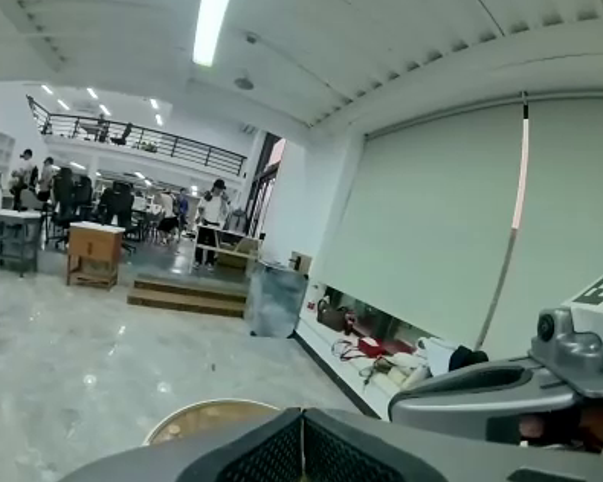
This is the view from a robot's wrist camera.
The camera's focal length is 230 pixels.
What is the direct line distance between the point at column 446, row 319 and the table near column 209, row 415?
about 153 cm
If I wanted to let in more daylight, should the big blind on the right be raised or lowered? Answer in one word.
Raised
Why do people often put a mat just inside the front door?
A mat catches dirt and water from shoes so that the floor inside stays cleaner.
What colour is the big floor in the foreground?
The floor is a light grey.
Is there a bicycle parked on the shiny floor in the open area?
No, there is no bicycle on the floor.
I'm trying to figure out if the point at column 211, row 247 or the table near column 209, row 415 is closer to the camera. Which?
the table near column 209, row 415
Estimate depth: the point at column 151, row 220.
about 487 cm
Estimate the camera's range to the point at column 147, row 423.
about 81 cm
